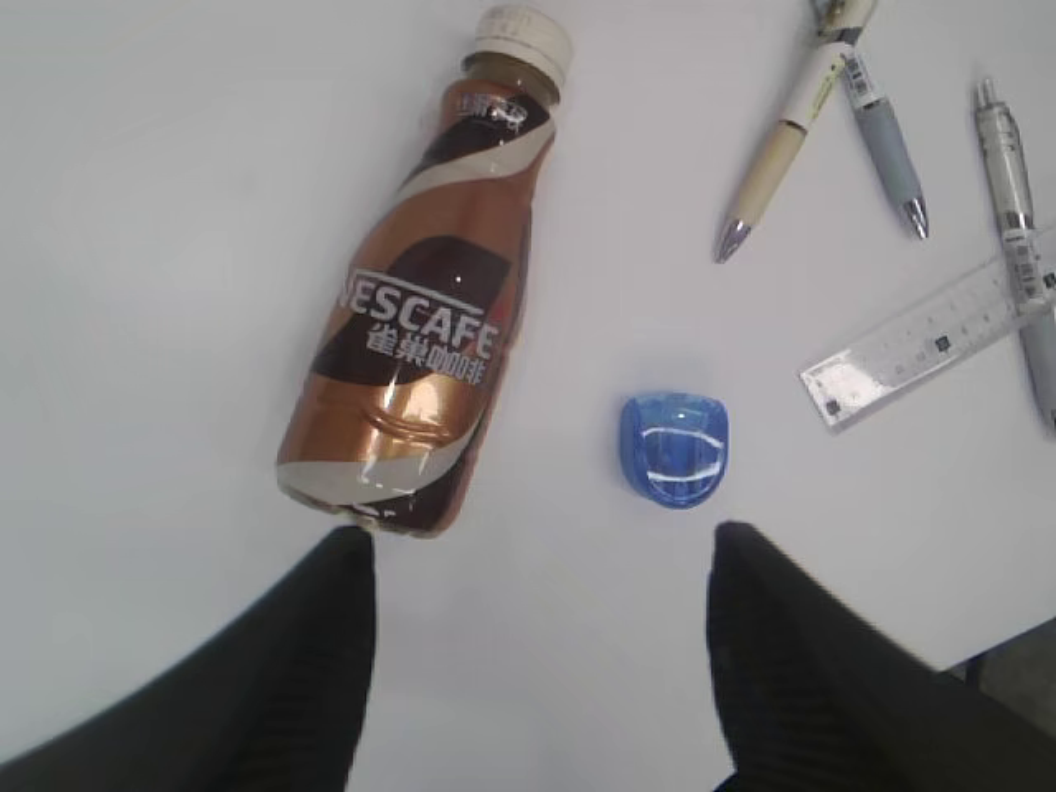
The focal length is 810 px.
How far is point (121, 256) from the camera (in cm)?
26.7
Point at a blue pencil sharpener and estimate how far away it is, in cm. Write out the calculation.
Pixel: (672, 433)
Edges: (674, 393), (674, 507)
Apparent span = 507 − 393 = 114 px
Real span ≈ 4.0 cm
Distance from the camera = focal length × real span ÷ apparent span = 810 × 4.0 ÷ 114 = 28.4 cm
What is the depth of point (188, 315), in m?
0.271
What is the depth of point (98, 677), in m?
0.268
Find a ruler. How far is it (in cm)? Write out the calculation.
Pixel: (974, 312)
Edges: (923, 299), (960, 362)
Apparent span = √((960 − 923)² + (362 − 299)²) = 73 px
Real span ≈ 2.9 cm
Distance from the camera = focal length × real span ÷ apparent span = 810 × 2.9 ÷ 73 = 32.2 cm
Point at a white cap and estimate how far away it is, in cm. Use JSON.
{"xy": [518, 32], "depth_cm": 24.9}
